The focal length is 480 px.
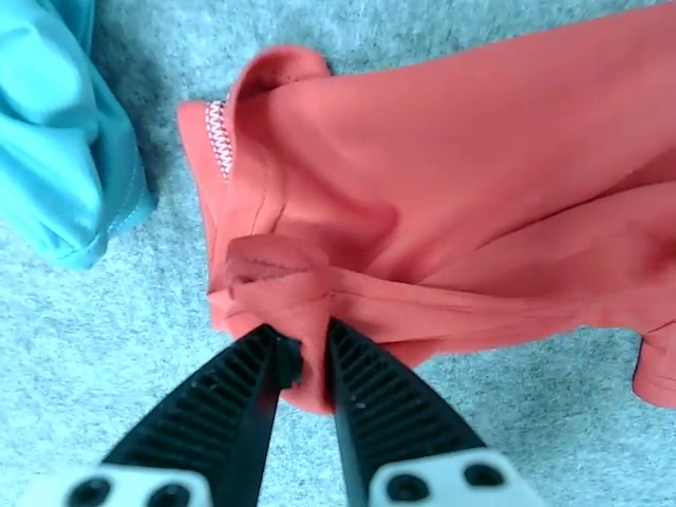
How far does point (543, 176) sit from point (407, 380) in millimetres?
97

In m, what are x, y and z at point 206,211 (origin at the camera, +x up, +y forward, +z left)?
(0.013, 0.172, 0.043)

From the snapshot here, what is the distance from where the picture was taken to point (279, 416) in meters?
0.234

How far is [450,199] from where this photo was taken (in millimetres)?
163

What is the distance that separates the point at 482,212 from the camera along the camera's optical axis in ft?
0.536

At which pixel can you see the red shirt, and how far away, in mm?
[444,191], 163 mm

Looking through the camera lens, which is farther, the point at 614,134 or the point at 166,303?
the point at 166,303

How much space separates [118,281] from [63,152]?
77mm

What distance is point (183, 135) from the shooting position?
6.34 inches

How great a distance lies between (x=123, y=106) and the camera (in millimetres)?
164

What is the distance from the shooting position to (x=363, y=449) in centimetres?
8.4

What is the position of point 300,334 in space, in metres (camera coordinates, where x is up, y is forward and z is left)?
(-0.022, 0.122, 0.006)

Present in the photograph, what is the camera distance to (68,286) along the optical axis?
0.649 ft

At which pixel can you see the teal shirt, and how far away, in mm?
(52, 137), 130 mm

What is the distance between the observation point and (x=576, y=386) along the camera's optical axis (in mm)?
228

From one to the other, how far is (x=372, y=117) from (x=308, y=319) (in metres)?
0.067

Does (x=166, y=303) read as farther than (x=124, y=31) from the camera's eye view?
Yes

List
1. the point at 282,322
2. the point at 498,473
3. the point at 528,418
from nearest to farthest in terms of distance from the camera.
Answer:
1. the point at 498,473
2. the point at 282,322
3. the point at 528,418

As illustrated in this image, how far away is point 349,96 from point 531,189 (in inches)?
2.69
